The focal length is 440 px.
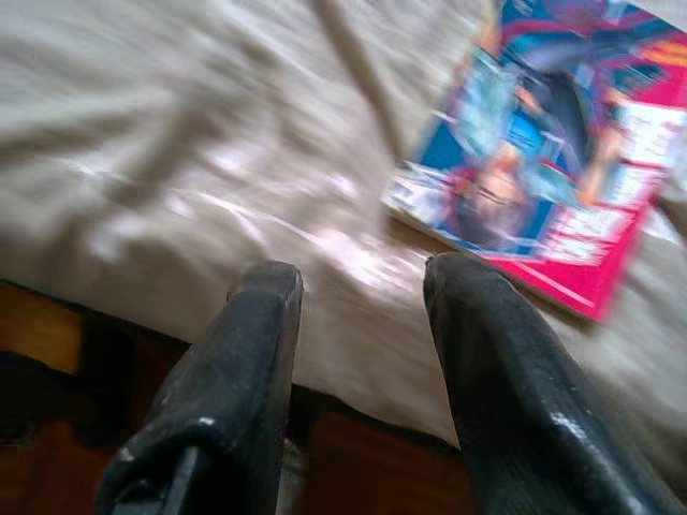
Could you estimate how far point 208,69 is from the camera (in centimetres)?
25.2

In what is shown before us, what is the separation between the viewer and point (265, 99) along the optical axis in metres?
0.26

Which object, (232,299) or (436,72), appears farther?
(436,72)

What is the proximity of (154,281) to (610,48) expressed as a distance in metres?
0.32

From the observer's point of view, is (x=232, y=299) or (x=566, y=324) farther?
(x=566, y=324)

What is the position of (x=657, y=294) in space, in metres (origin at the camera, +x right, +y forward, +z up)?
(0.188, 0.250, -0.024)

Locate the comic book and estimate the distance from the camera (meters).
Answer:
[558,149], 0.255 meters

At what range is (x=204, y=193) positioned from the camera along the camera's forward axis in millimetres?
245

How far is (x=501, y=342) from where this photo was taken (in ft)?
0.21

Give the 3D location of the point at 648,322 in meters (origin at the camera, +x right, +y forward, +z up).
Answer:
(0.181, 0.248, -0.040)

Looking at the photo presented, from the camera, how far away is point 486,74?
0.26 metres

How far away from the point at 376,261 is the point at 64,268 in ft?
0.62

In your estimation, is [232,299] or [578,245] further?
[578,245]

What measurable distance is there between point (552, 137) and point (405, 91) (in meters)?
0.09

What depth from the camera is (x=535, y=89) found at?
0.26 m

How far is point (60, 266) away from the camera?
0.851ft

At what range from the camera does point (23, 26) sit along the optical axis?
256 millimetres

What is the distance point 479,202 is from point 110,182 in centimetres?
21.2
